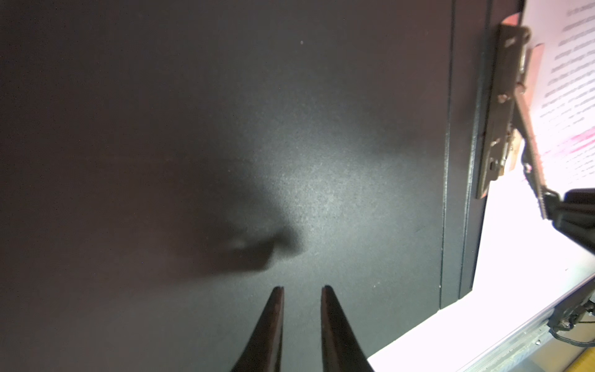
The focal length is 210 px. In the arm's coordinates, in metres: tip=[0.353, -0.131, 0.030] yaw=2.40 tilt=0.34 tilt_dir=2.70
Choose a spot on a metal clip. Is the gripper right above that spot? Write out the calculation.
Metal clip: pixel (495, 112)
Going straight down, the gripper lands at: (285, 273)
Error right in the image ≈ 0.129 m
Error up in the image ≈ 0.074 m
Image right, in the arm's axes = (cos(yaw), sin(yaw)) = (cos(2.40), sin(2.40)) = (-0.737, 0.675)
Image up, in the arm's axes = (-sin(yaw), cos(yaw)) = (-0.675, -0.737)
Move = error right · image right + error up · image up = 0.129 · (-0.737, 0.675) + 0.074 · (-0.675, -0.737) = (-0.145, 0.033) m
New position = tip + move = (0.353, -0.131) + (-0.145, 0.033) = (0.208, -0.098) m
Distance to move = √((-0.145)² + 0.033²) = 0.149 m
Lined up (within 0.02 m)? 0.149 ≥ 0.02, so no
